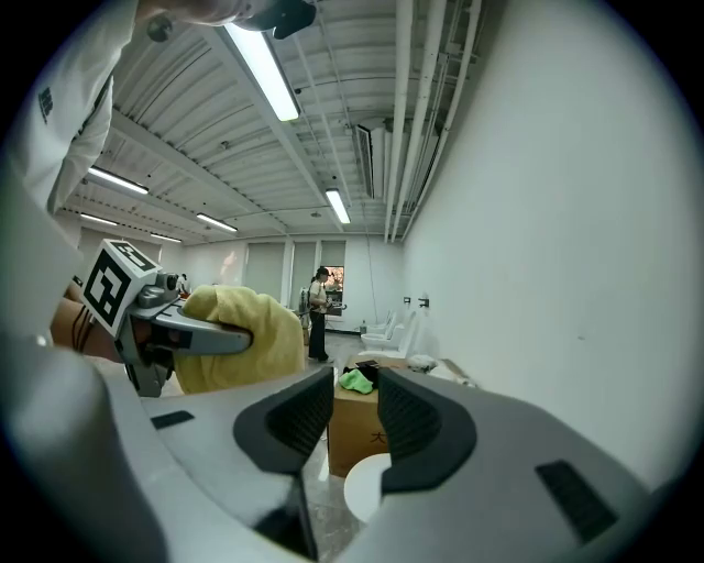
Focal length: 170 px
Am I right that point 352,301 is closer to the camera than point 476,342, or not?
No.
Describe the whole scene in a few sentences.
A fisheye view looks past the dark jaws of a grey gripper into a large white room with an exposed ceiling and long strip lights. On the left, another gripper with a black-and-white marker cube is by a yellow cloth, and a cardboard box with items on top stands ahead. In the background a person is standing, and white toilets are lined up along the right wall.
I want to know how far the box @ 350,432 is from the camera.
0.68 m.
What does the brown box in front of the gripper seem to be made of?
It seems to be made of cardboard.
Let me know how far beyond point 365,146 point 319,216 sits along the viewing direction.
1.47 m.
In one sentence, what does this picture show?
It shows a gripper's-eye view of a bright white room where a second gripper is by a yellow cloth, with a cardboard box, a standing person and some toilets further away.
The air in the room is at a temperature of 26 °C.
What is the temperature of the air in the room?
26 °C
